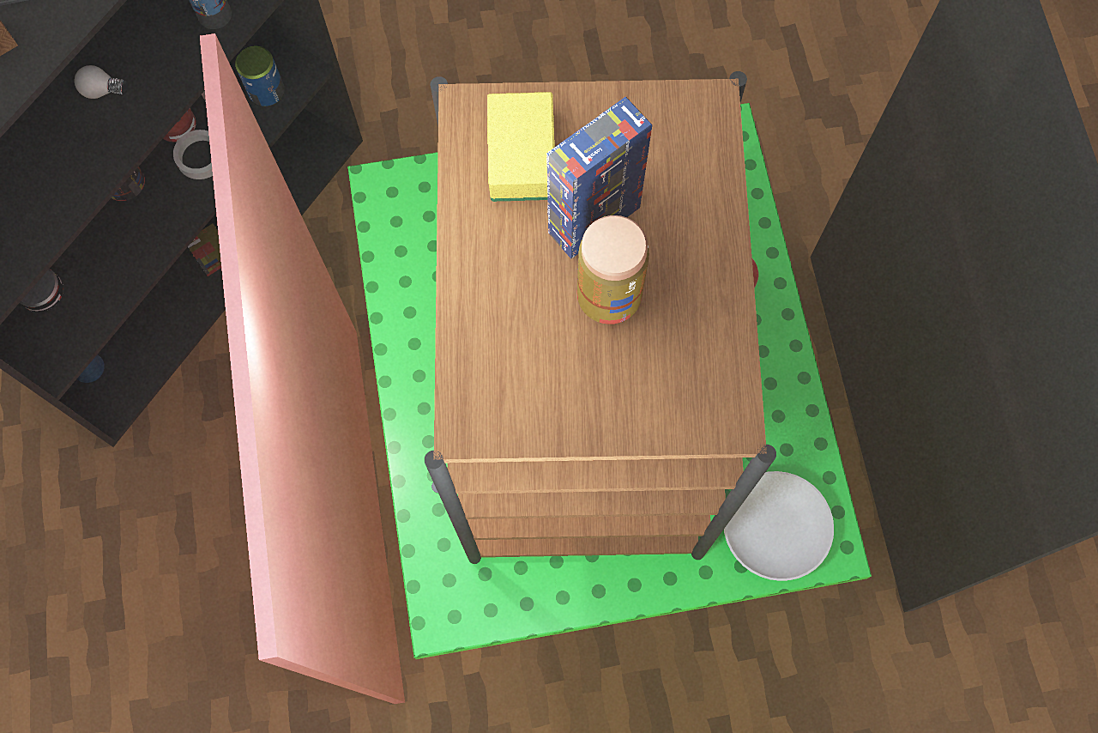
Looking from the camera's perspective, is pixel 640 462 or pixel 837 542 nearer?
pixel 640 462

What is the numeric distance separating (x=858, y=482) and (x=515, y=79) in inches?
47.74

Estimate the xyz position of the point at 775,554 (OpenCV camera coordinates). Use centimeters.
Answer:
(32.2, 26.8, 168.8)

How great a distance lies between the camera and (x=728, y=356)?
3.823 feet

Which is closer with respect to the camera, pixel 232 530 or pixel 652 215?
pixel 652 215

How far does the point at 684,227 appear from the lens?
1.209 m

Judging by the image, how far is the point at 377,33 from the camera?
2.839 m

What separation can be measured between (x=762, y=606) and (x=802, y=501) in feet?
2.525

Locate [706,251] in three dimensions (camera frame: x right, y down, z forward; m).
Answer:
(0.159, -0.116, 1.200)

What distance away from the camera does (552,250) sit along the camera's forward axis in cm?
120.2

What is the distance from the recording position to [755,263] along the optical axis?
1.779 meters

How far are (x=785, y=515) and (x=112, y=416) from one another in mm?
1519

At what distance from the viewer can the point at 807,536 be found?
1694mm

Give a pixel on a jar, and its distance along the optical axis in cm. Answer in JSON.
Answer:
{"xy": [612, 269], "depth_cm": 106.0}

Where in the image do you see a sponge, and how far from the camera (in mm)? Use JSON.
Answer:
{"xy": [519, 145], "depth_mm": 1194}

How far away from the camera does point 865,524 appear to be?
2463 millimetres

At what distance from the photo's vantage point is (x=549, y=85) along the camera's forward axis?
1.261m

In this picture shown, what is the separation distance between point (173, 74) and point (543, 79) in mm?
981
